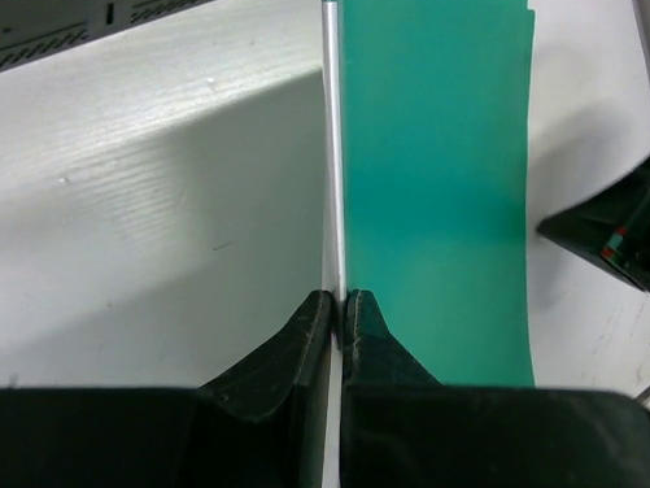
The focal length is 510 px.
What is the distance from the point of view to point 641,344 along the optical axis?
0.432 metres

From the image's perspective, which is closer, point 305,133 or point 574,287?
point 305,133

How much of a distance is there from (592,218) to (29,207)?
32.7cm

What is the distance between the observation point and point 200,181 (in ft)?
0.903

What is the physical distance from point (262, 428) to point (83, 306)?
227 mm

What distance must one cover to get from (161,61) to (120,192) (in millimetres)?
71

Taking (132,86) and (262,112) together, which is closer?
(132,86)

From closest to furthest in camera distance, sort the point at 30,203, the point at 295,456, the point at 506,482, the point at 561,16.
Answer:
the point at 506,482 → the point at 295,456 → the point at 30,203 → the point at 561,16

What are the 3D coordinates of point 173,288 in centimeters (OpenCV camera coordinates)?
(-8.0, 2.4, 27.2)

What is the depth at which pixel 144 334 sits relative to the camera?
0.267m

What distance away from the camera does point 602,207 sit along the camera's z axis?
0.324 meters

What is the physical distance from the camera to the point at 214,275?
0.280 meters

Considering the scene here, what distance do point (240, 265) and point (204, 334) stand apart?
0.138ft

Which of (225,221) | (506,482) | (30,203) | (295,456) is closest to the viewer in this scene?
(506,482)

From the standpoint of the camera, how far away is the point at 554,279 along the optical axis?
1.262ft

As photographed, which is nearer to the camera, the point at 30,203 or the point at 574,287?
the point at 30,203

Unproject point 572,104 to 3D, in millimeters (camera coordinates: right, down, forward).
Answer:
(194, -109, 384)

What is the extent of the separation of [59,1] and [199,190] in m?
0.106

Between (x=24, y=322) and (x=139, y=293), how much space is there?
0.052 meters

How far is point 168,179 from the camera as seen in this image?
26.9cm

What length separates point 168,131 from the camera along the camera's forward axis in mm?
267

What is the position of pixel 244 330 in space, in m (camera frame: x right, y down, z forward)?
(-0.045, 0.049, 0.289)

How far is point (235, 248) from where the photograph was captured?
0.933 ft
